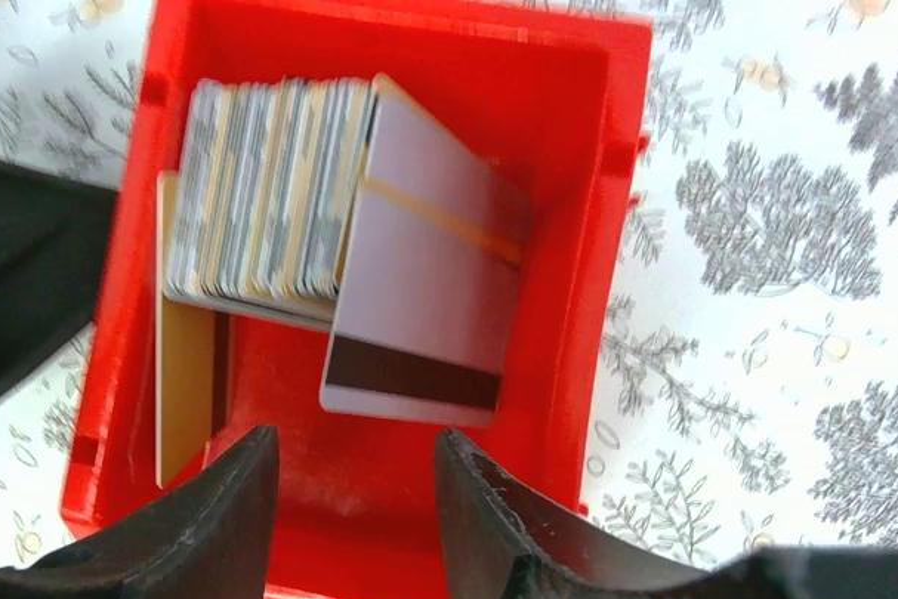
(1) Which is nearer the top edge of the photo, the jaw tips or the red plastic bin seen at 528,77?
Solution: The red plastic bin seen at 528,77
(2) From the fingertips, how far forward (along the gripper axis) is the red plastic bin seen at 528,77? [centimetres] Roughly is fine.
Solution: 8
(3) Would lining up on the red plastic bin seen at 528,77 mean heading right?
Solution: Yes
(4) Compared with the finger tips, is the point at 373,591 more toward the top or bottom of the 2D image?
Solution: Bottom
